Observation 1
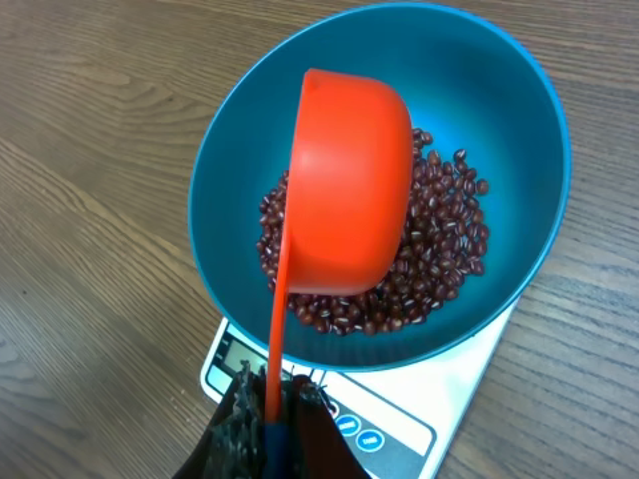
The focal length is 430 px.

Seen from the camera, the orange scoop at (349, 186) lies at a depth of 11 centimetres.
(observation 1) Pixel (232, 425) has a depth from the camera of 7 centimetres.
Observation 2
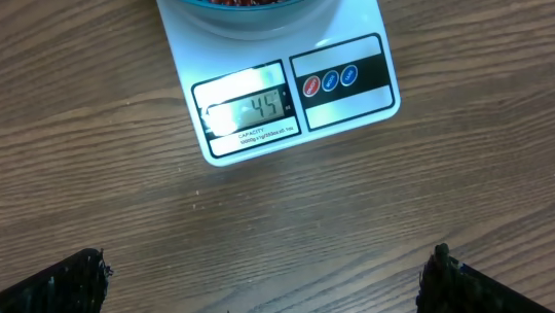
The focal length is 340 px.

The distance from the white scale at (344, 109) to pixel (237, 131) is 8 centimetres.
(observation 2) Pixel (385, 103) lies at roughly 25 centimetres from the camera.
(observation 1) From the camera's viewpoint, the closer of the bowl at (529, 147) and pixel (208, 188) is the bowl at (529, 147).
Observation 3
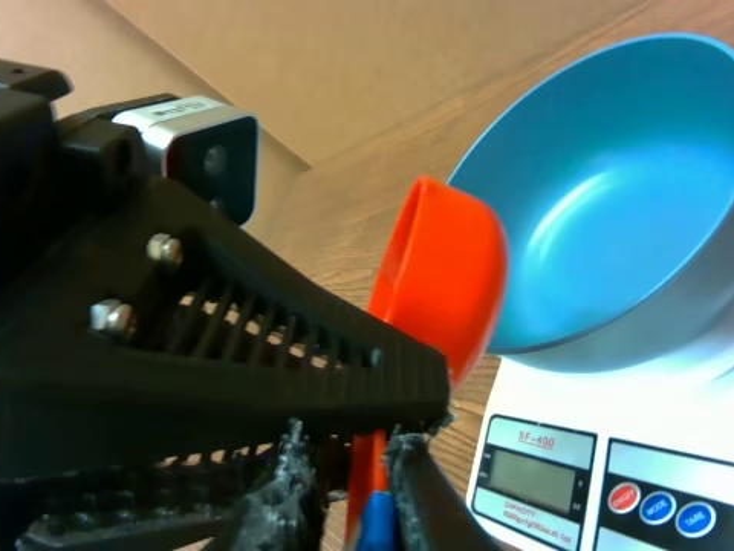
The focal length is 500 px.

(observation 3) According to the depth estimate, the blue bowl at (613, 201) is 28 centimetres from the camera.
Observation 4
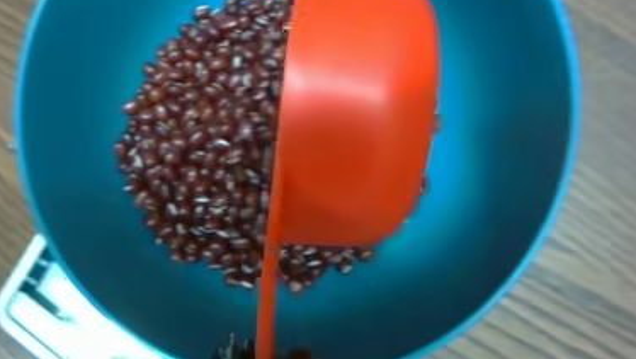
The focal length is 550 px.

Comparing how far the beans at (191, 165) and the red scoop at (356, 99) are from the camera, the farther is the beans.
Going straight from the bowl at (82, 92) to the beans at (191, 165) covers 5 centimetres.
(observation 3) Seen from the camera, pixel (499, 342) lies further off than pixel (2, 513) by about 18 centimetres.
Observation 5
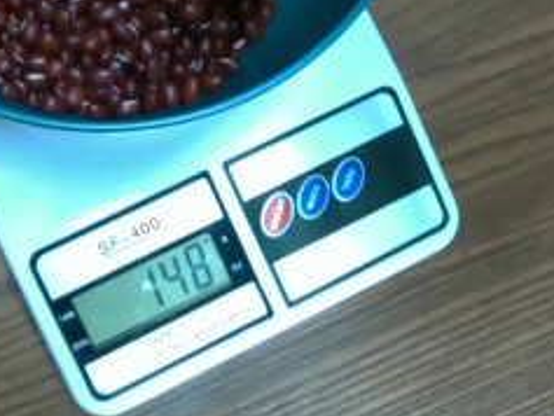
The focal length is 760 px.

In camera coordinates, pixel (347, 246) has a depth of 28 centimetres.
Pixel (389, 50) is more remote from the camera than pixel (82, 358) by 6 centimetres.
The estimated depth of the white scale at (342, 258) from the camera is 28 centimetres.
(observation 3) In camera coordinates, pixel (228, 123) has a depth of 15 centimetres.
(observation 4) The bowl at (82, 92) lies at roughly 19 centimetres from the camera.
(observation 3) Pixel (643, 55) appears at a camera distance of 23 centimetres.
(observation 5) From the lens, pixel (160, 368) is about 26 centimetres away.
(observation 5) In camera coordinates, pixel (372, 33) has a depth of 28 centimetres.
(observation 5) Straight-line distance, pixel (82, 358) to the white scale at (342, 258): 10 centimetres.
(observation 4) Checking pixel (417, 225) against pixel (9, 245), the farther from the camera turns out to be pixel (9, 245).
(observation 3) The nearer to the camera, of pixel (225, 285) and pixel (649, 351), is pixel (225, 285).
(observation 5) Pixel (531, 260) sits 31 centimetres from the camera.
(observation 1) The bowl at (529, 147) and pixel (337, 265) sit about 12 centimetres from each other.
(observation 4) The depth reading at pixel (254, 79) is 21 centimetres.
